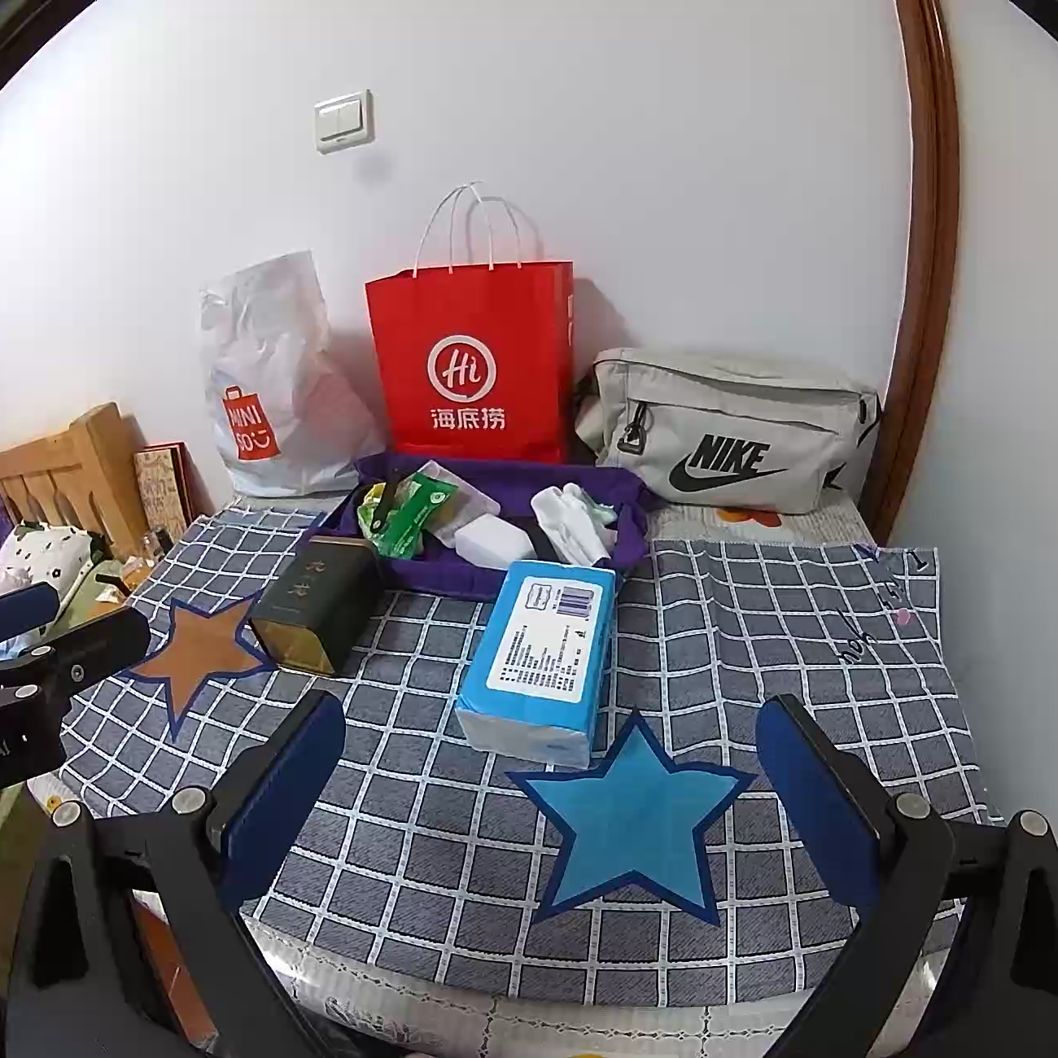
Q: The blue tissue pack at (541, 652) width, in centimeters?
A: Roughly 8.9 cm.
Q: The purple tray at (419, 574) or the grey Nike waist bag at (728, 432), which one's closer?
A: The purple tray, it seems.
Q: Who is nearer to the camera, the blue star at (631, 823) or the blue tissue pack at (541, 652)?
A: Closer: the blue star
